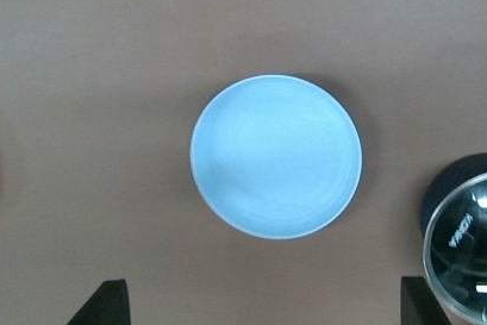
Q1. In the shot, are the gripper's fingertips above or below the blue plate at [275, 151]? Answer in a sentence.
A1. The gripper's fingertips appear below the blue plate at [275, 151] in the shot.

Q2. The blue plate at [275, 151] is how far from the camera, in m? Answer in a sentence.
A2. The camera is 0.547m from the blue plate.

